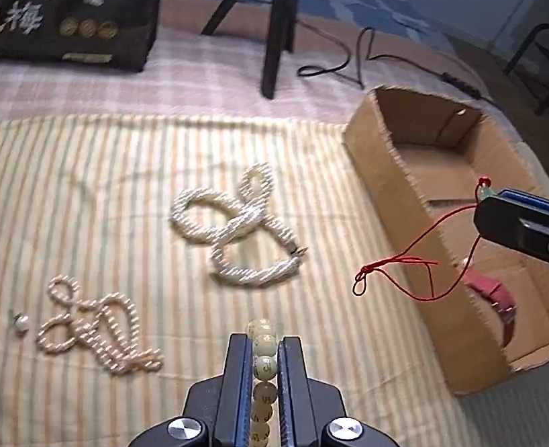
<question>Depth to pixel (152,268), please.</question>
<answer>It's about 25.1 cm away.</answer>
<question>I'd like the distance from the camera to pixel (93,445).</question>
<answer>17.9 cm from the camera.</answer>
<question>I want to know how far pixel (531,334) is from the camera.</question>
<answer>It's 31.1 cm away.</answer>
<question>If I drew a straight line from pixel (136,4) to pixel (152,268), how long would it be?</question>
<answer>That's roughly 23.5 cm.</answer>
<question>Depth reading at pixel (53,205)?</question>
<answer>Maybe 25.3 cm.</answer>
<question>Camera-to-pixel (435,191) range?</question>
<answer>Around 37.6 cm.</answer>
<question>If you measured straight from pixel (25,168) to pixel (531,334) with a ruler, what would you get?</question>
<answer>Around 43.8 cm.</answer>
